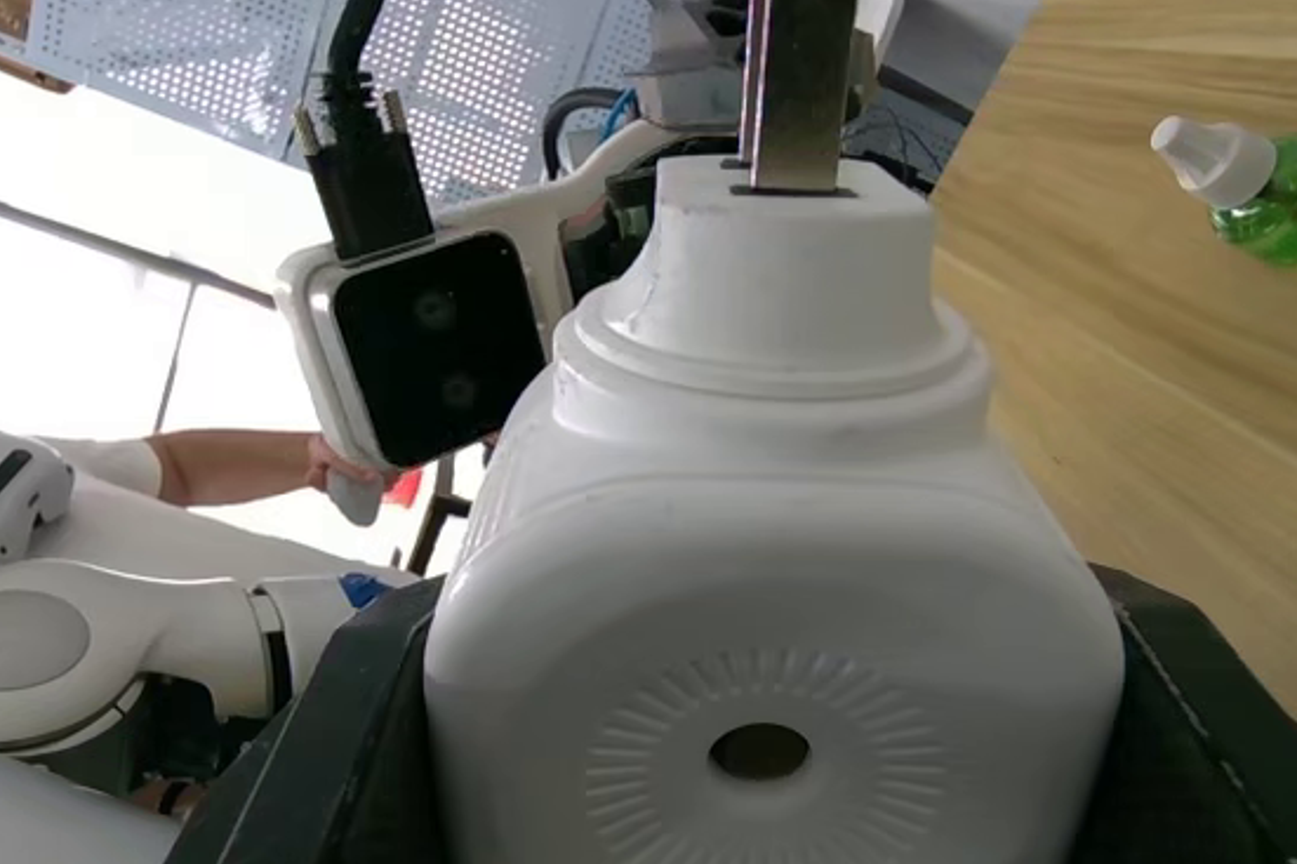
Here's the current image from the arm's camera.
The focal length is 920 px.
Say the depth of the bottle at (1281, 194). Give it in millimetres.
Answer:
340
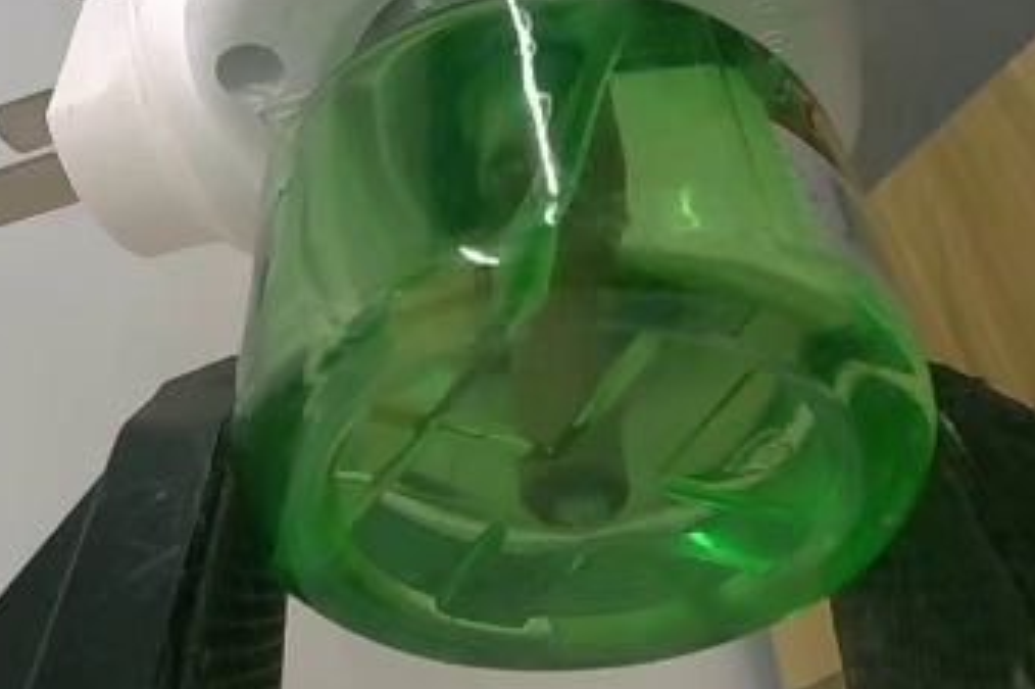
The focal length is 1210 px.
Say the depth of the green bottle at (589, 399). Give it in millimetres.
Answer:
73
